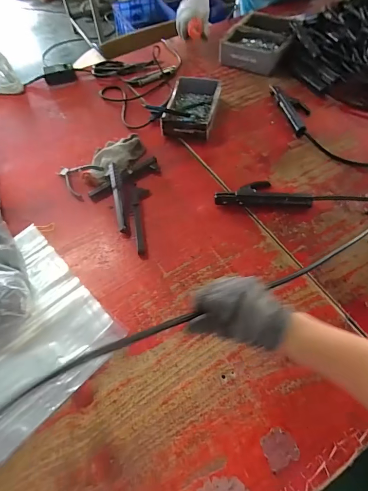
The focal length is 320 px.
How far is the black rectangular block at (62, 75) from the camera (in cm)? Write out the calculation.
Endpoints: (44, 77), (75, 71)
Real span ≈ 10.0 cm
Apparent span = √((75 − 44)² + (77 − 71)²) = 32 px
Depth = focal length × real span / apparent span = 320 × 10.0 / 32 = 100.0 cm
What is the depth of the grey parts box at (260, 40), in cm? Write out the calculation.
Endpoints: (219, 43), (291, 43)
Real span ≈ 22.9 cm
Apparent span = 291 − 219 = 72 px
Depth = focal length × real span / apparent span = 320 × 22.9 / 72 = 101.8 cm
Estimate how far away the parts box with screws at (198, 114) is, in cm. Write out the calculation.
Endpoints: (202, 77), (202, 138)
Real span ≈ 16.2 cm
Apparent span = 138 − 77 = 61 px
Depth = focal length × real span / apparent span = 320 × 16.2 / 61 = 85.0 cm
